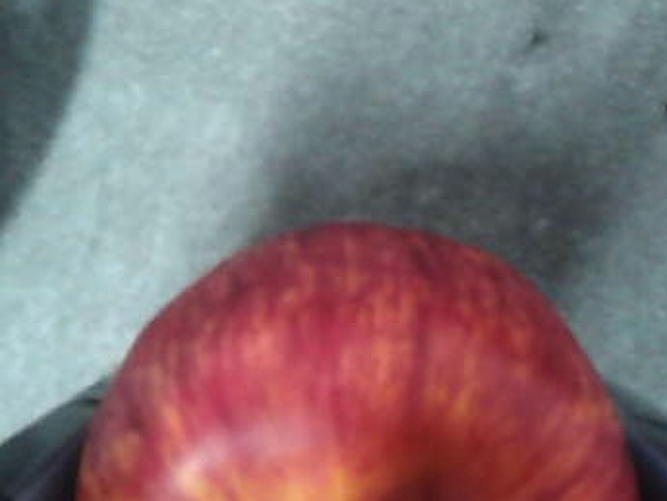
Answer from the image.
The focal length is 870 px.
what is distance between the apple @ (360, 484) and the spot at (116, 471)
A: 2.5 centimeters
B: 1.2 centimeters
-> A
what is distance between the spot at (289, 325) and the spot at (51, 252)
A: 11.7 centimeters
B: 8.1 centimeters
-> B
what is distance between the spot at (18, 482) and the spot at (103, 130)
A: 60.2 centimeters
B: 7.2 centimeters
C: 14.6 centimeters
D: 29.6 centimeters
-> B
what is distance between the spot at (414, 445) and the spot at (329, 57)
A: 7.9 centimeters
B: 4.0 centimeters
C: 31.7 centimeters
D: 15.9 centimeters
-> A
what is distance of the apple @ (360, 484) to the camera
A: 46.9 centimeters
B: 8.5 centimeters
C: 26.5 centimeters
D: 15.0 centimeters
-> B
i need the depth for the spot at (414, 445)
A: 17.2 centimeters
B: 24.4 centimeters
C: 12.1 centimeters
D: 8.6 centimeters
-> D
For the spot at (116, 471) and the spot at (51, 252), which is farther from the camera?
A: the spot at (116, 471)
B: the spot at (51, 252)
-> B
